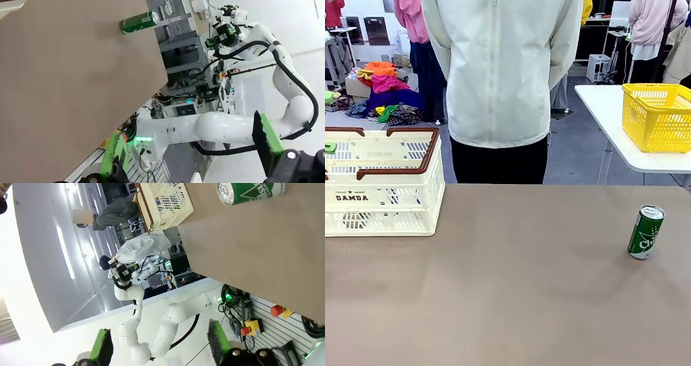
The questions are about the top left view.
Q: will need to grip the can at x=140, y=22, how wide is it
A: The estimated width of the can at x=140, y=22 is 5 cm.
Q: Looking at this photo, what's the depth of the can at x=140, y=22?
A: The can at x=140, y=22 appears at a camera distance of 76 cm.
